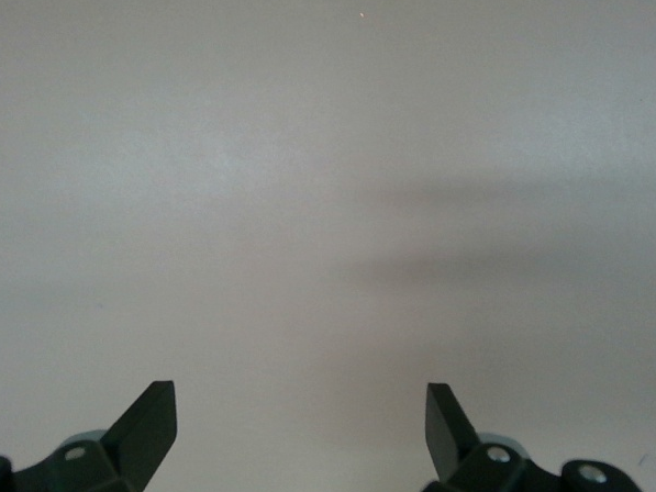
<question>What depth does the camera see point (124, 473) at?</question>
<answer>0.110 meters</answer>
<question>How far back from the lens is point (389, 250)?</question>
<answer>0.538 meters</answer>
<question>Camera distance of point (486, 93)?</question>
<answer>0.503 meters</answer>
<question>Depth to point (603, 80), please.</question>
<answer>0.495 meters</answer>
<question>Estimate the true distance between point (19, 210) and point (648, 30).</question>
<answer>0.793 meters</answer>
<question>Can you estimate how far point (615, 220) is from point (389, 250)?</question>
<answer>0.278 meters</answer>
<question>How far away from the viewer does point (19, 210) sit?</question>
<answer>0.550 meters</answer>
